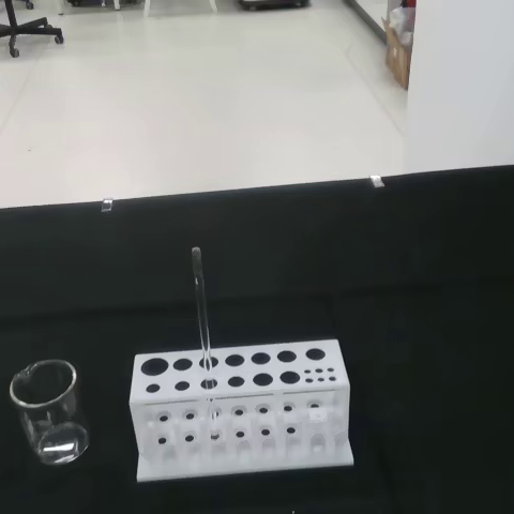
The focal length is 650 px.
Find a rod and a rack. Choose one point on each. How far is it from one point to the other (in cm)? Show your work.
Rod: pixel (203, 315), depth ≈ 66.3 cm
Rack: pixel (240, 420), depth ≈ 69.8 cm
Difference in the image plane ≈ 12.1 cm
Depth difference = 69.8 − 66.3 = 3.5 cm
Total distance = √(difference in the image plane² + depth difference²) = √(12.1² + 3.5²) = 12.6 cm
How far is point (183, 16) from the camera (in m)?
4.955
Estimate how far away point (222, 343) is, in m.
0.866
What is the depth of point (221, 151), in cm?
302.5
